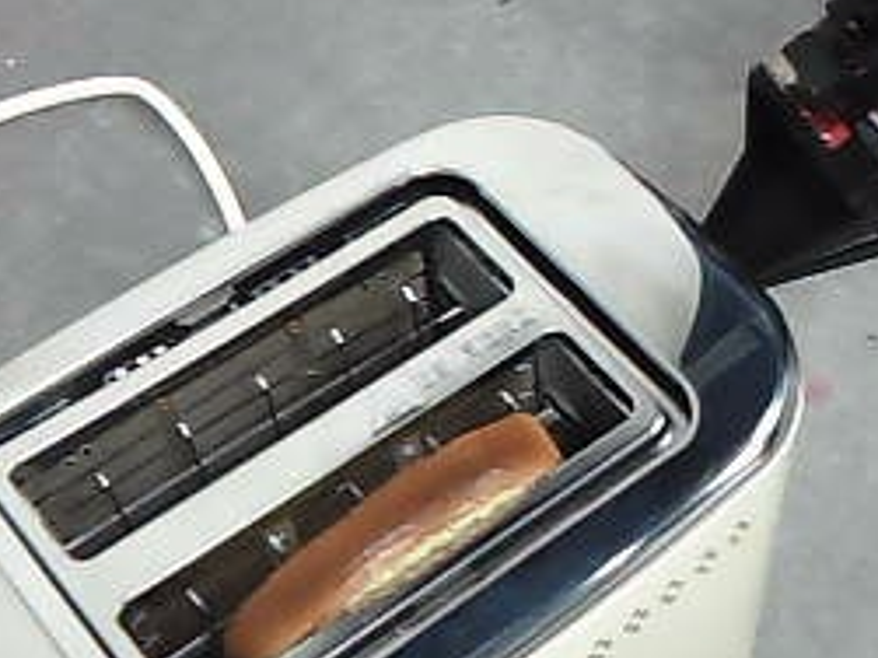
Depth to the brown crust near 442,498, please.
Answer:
approximately 40.1 centimetres
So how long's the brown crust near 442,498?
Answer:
approximately 10.2 centimetres
